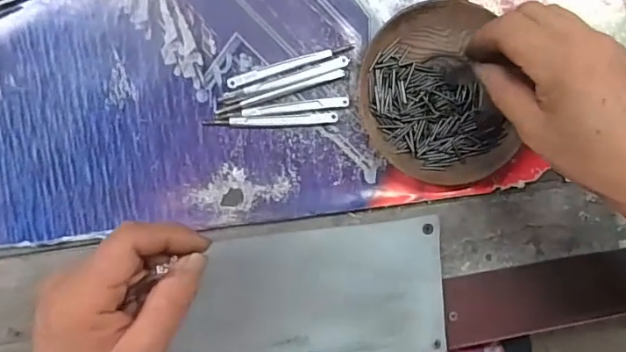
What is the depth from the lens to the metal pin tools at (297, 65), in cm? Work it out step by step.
Edge pixels: (226, 85), (352, 45)
Actual size parallel to the image plane ≈ 8.7 cm
Size in the image = √((352 − 226)² + (85 − 45)²) = 132 px
Focal length ≈ 500 px
Depth = focal length × actual size ÷ size in the image = 500 × 8.7 ÷ 132 = 33.0 cm
